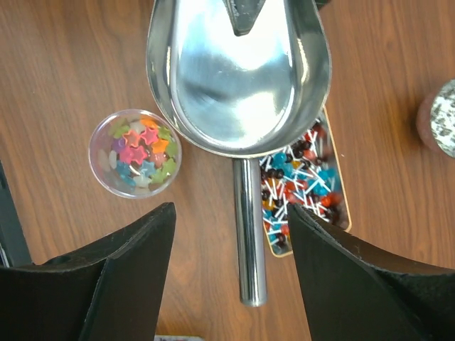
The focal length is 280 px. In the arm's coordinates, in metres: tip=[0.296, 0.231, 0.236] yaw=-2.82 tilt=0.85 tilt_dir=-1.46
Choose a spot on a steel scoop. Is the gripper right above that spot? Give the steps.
Steel scoop: pixel (240, 96)
Spot straight below the gripper: (192, 180)
Offset right in the image ≈ 0.021 m
Offset up in the image ≈ 0.074 m
Image right, in the arm's axes = (cos(yaw), sin(yaw)) = (cos(-2.82), sin(-2.82)) = (-0.949, -0.316)
Image up, in the arm's axes = (-sin(yaw), cos(yaw)) = (0.316, -0.949)
Move = offset right * image right + offset up * image up = 0.021 * (-0.949, -0.316) + 0.074 * (0.316, -0.949) = (0.003, -0.077) m
Goal = tip + move = (0.296, 0.231) + (0.003, -0.077) = (0.299, 0.154) m
Distance to move = sqrt(0.003^2 + (-0.077)^2) = 0.077 m
Lined up (within 0.02 m)? 0.077 >= 0.02, so no
